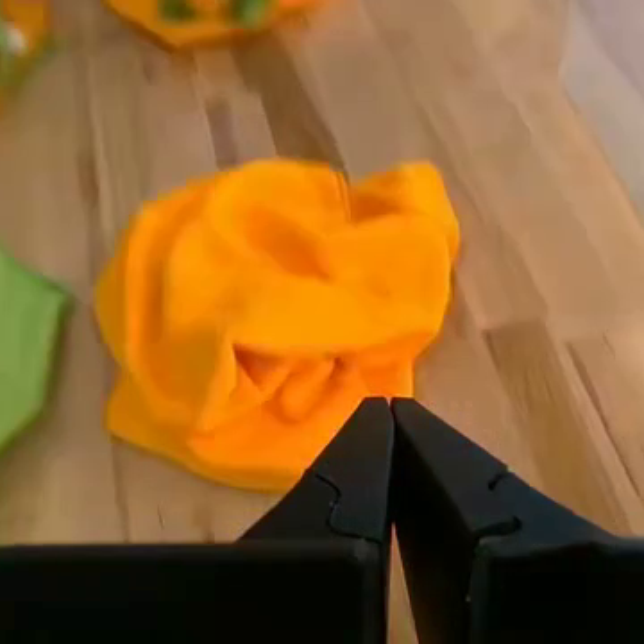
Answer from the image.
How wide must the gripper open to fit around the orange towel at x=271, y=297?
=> Roughly 20.0 centimeters.
